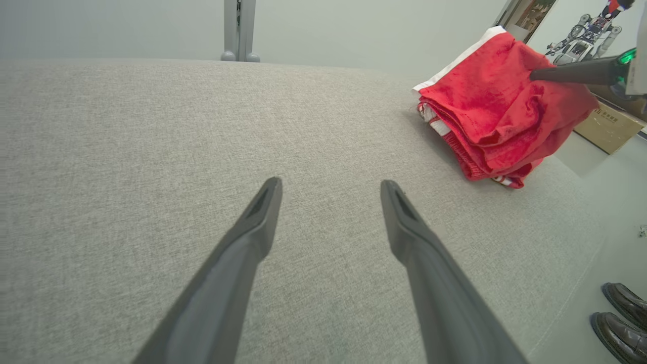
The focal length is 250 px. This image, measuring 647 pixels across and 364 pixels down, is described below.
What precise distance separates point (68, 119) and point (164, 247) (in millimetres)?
153

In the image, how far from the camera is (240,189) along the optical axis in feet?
0.621

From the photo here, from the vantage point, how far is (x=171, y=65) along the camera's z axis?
0.312 m

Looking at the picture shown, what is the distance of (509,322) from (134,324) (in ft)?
0.855

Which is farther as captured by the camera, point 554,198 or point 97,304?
point 554,198

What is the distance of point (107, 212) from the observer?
15.0cm

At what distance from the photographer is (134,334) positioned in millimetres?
116

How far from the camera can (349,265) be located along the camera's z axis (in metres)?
0.174

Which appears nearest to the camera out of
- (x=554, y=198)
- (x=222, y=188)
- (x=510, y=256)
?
(x=222, y=188)

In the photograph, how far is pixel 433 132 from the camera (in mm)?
349

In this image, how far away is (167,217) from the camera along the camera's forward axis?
0.159m

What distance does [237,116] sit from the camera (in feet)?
0.827

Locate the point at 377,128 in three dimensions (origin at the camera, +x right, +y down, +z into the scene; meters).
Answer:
(0.068, -0.058, 0.309)

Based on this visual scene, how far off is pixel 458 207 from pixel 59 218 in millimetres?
318

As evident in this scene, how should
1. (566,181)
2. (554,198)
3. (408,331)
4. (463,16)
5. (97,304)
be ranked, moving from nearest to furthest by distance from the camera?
(97,304) → (408,331) → (554,198) → (566,181) → (463,16)

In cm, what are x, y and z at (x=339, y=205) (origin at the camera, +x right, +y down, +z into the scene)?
(1.3, 2.6, 20.6)

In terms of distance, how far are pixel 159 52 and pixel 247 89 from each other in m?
0.484

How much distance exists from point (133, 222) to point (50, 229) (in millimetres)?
43

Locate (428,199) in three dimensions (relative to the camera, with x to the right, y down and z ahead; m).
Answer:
(0.105, 0.025, 0.244)

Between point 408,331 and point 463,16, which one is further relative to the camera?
point 463,16

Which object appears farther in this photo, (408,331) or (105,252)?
(408,331)

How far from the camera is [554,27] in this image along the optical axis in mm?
2795

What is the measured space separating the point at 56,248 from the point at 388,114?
34.8cm
